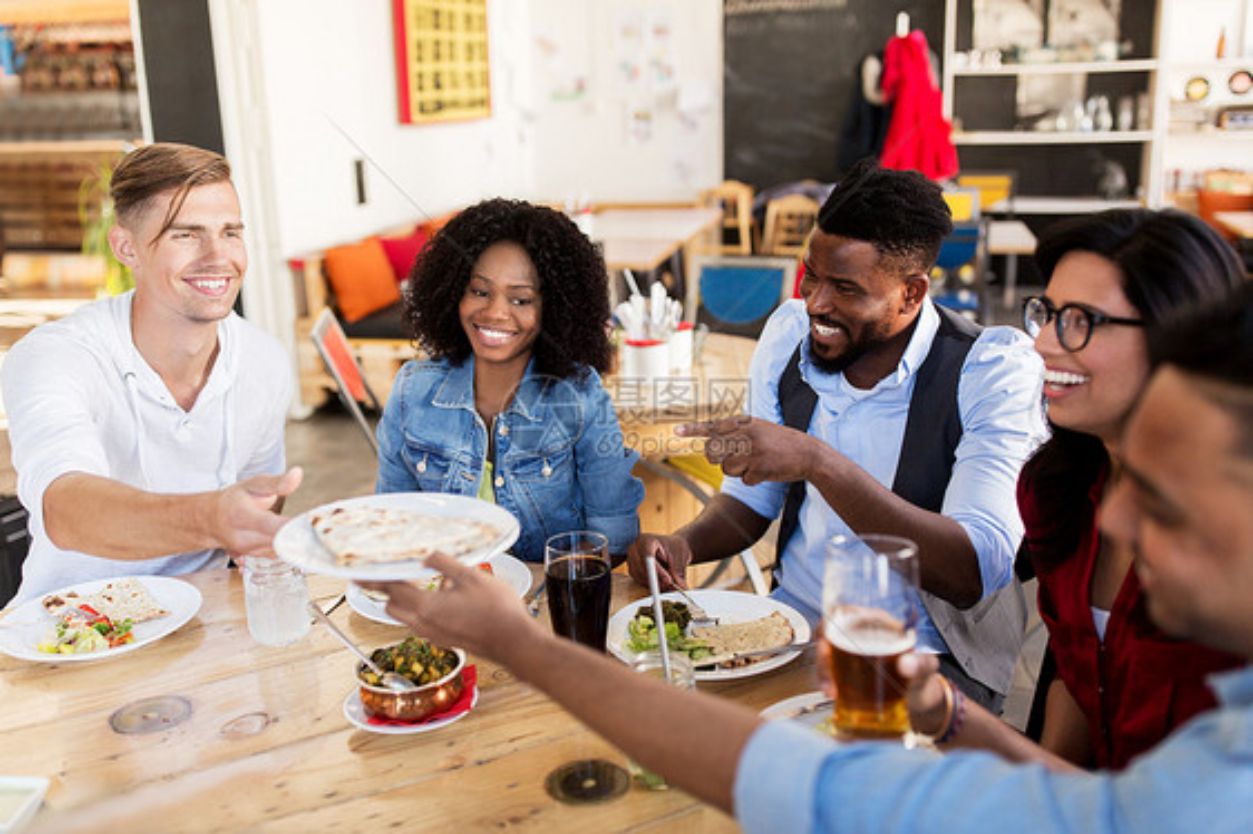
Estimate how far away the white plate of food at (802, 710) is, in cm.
113.9
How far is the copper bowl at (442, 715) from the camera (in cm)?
116.5
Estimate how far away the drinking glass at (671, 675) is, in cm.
113.3
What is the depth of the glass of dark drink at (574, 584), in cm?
124.9
